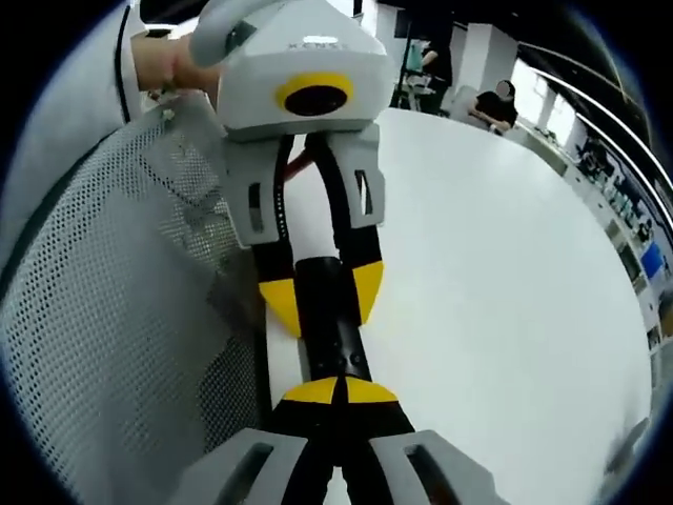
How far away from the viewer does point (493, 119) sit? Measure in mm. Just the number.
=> 1253
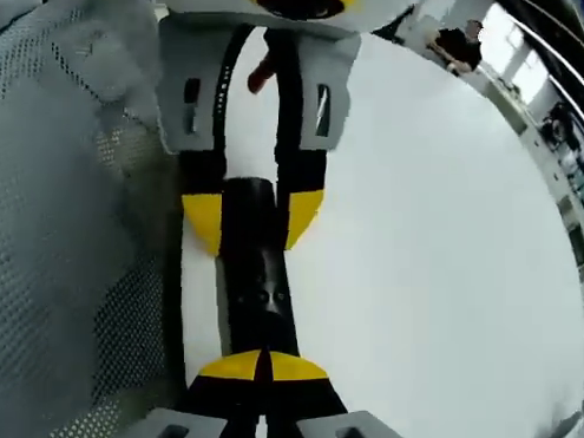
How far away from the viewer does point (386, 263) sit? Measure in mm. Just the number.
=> 188
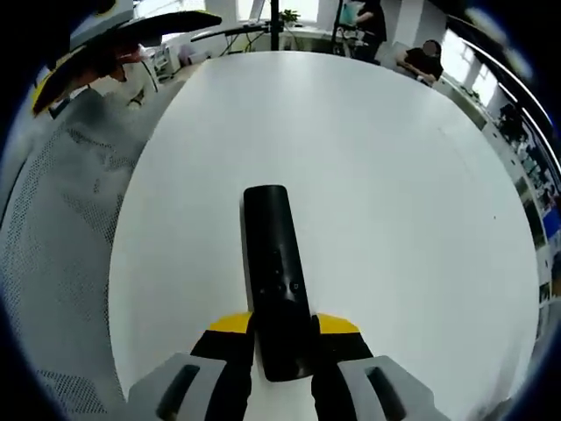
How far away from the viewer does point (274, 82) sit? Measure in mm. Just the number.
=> 285
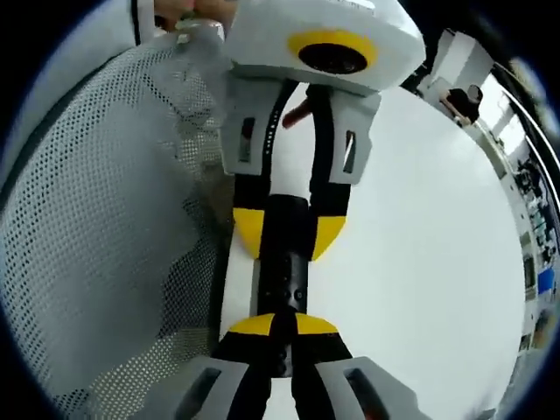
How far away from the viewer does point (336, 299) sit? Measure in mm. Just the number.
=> 148
